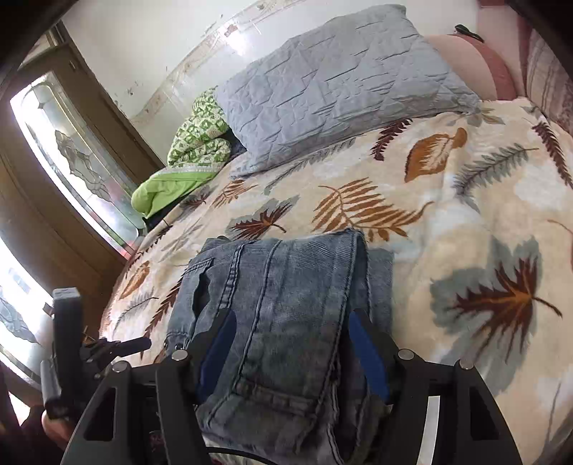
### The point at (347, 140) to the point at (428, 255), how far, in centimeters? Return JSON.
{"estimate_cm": 36.3}

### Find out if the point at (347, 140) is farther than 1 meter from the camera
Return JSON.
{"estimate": false}

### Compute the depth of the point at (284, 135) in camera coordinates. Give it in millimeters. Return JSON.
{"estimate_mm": 450}

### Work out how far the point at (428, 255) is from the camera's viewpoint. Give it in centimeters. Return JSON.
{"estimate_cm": 16.3}

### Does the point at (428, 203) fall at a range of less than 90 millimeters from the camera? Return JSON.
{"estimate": false}

